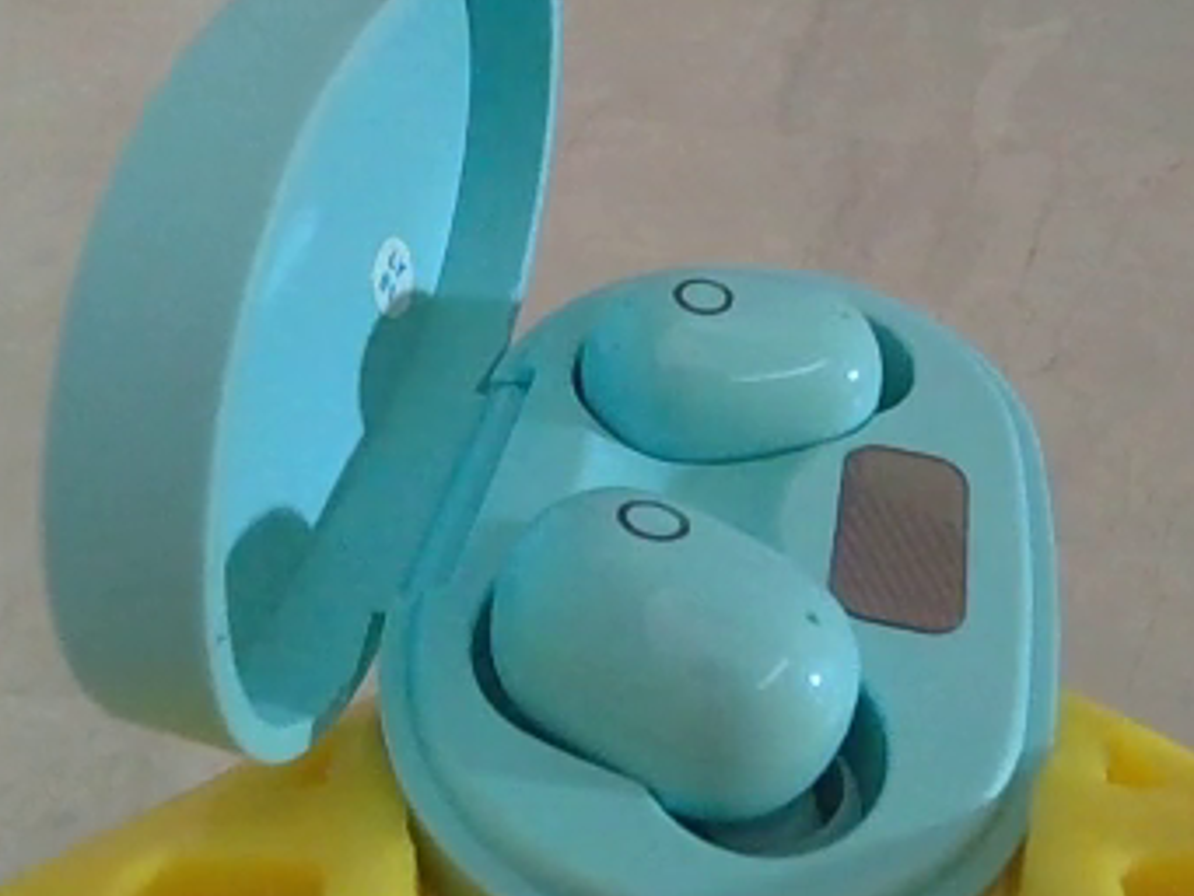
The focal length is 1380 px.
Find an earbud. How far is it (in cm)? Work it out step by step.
Pixel: (667, 645)
Opposite edges: (509, 550), (838, 751)
Apparent size = sqrt((838 - 509)^2 + (751 - 550)^2) = 386 px
Physical size ≈ 2.1 cm
Distance from the camera = focal length * physical size / apparent size = 1380 * 2.1 / 386 = 7.5 cm
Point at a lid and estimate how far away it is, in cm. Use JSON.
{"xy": [278, 232], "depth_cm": 6.0}
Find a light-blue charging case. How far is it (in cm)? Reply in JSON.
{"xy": [306, 435], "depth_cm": 8.6}
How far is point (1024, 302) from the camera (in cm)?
39.6
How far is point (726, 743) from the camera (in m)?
0.069
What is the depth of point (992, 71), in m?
0.478
